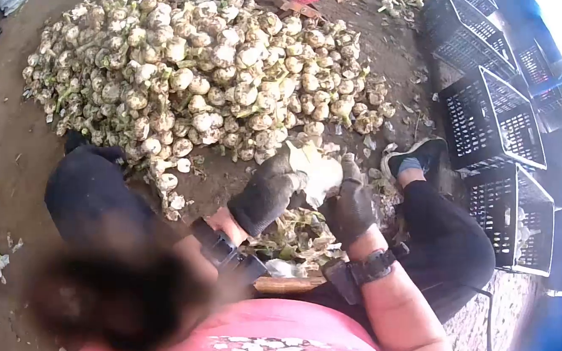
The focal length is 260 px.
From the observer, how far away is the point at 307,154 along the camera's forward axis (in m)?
0.34

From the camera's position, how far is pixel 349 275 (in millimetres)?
327

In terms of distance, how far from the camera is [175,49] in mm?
513

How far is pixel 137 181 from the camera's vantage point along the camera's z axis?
619 mm

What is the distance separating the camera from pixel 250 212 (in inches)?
12.35

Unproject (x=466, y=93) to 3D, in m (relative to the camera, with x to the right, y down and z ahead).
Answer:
(0.616, -0.289, 0.671)

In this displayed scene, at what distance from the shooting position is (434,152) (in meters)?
0.72

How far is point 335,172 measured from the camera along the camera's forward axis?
368mm

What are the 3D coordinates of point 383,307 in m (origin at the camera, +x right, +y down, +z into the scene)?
(0.142, 0.178, 0.302)

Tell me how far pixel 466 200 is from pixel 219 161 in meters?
0.79

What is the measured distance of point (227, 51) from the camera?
53.2cm

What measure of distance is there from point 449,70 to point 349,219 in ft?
3.13

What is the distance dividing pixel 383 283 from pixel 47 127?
39.46 inches

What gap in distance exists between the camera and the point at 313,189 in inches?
13.64

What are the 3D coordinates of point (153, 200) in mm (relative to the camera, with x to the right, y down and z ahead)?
(-326, 60, 608)
